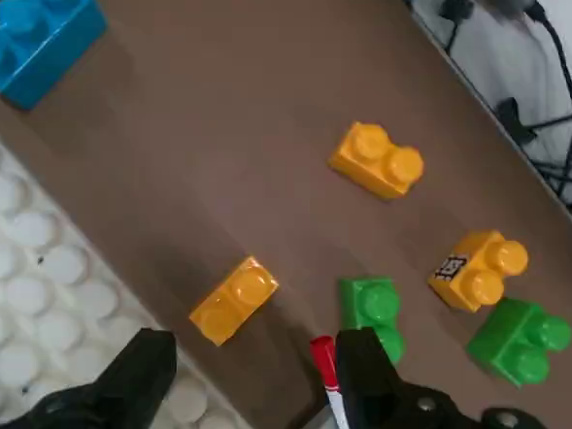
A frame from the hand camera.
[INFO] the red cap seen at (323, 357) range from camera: 26 centimeters
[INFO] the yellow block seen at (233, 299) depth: 26 centimeters
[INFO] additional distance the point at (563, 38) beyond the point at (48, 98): 9 centimeters
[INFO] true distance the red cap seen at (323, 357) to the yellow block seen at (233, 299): 7 centimeters
